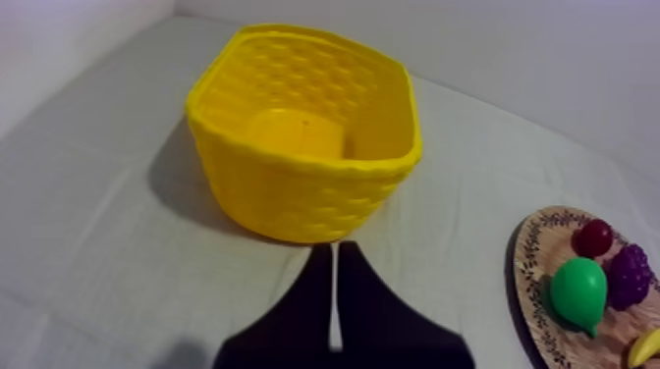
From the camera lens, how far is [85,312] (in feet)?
0.83

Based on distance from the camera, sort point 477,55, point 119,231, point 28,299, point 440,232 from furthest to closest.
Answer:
point 477,55 → point 440,232 → point 119,231 → point 28,299

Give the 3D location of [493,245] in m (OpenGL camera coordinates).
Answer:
(0.190, -0.067, -0.409)

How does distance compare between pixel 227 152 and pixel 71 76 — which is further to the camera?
pixel 71 76

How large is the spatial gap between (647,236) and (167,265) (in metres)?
0.75

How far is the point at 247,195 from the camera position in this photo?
30.3 centimetres

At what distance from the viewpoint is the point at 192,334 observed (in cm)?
26.7

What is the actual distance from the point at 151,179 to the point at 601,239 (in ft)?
1.83

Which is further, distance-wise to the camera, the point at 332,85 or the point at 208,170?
the point at 332,85

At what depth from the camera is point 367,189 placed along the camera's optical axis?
0.29m

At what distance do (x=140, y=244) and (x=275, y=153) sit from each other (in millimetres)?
164

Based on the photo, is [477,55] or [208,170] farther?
[477,55]

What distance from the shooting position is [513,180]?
0.52 m

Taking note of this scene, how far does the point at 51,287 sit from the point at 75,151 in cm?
18.3

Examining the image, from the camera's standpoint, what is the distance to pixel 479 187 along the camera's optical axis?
1.582ft

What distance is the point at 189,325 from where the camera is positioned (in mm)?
271

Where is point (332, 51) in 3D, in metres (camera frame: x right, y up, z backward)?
(0.003, 0.161, -0.430)

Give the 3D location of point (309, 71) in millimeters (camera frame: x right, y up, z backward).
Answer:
(-24, 142, -448)

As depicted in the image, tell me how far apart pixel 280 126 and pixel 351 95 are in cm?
9.5

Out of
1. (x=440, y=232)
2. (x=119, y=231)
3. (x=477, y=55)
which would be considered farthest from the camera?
(x=477, y=55)

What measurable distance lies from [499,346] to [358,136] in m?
0.29

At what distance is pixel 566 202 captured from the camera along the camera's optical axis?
1.675ft

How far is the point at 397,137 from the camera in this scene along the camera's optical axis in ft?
1.18
